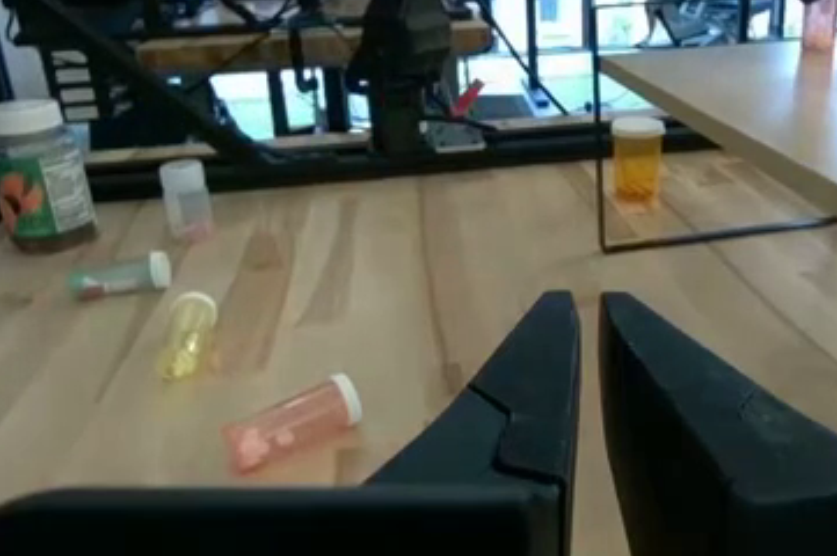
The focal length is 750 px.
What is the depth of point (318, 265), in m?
0.556
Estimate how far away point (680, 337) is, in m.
0.088
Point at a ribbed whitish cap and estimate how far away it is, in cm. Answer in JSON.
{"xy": [634, 126], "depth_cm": 64.8}
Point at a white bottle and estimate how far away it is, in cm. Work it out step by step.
Position in the image: (186, 186)
Endpoints: (179, 160), (195, 242)
Apparent size = √((195 − 179)² + (242 − 160)²) = 84 px
Actual size ≈ 6.7 cm
Distance = focal length × actual size / apparent size = 750 × 6.7 / 84 = 59.8 cm
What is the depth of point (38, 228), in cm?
58.0
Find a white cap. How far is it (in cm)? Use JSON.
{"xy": [26, 116], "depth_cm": 56.6}
